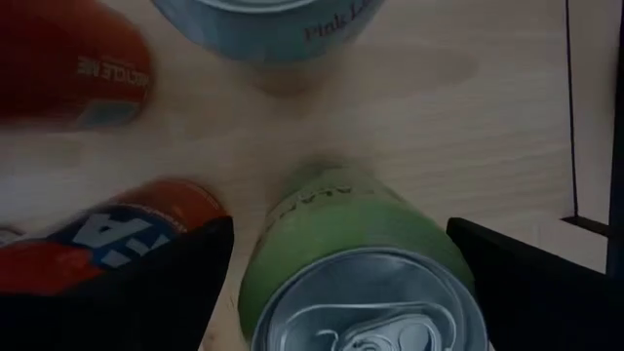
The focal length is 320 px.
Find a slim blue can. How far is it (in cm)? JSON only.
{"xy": [271, 32], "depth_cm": 6.6}
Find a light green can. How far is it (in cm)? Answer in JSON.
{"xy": [338, 214], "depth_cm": 8.3}
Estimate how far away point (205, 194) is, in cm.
17.7
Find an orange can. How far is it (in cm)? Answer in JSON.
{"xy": [76, 66], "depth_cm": 11.3}
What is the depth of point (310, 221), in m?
0.084
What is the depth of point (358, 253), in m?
0.072
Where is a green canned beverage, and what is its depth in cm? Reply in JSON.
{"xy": [358, 278], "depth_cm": 7.3}
